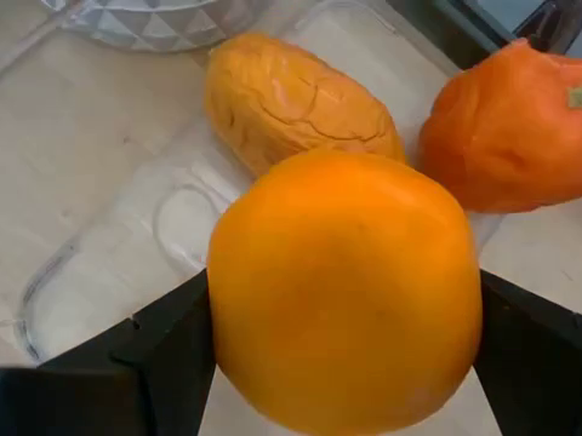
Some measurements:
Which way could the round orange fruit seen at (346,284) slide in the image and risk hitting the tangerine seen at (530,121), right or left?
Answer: right
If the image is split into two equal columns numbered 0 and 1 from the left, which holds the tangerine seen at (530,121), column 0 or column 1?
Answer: column 1
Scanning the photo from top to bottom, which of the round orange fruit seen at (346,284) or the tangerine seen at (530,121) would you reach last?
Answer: the round orange fruit
